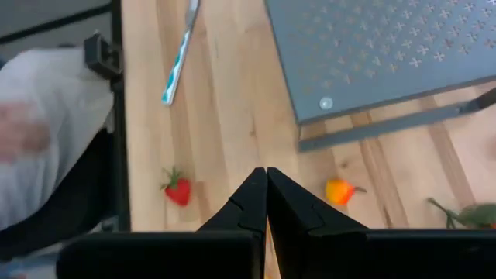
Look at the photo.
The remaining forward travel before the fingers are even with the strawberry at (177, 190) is 16.8 cm.
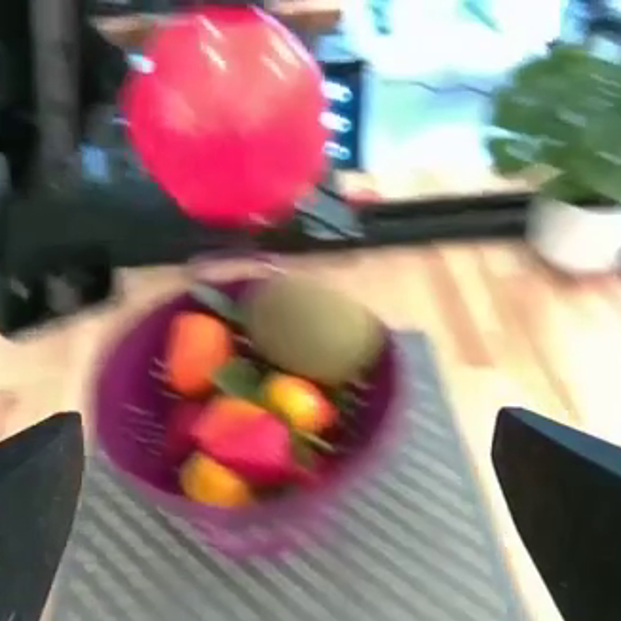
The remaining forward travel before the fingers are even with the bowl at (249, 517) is 10.7 cm.
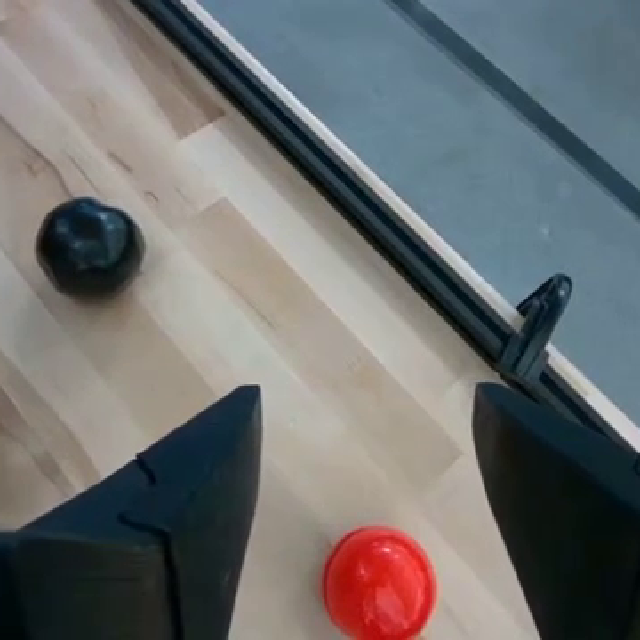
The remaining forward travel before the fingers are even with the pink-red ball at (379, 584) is 11.3 cm.
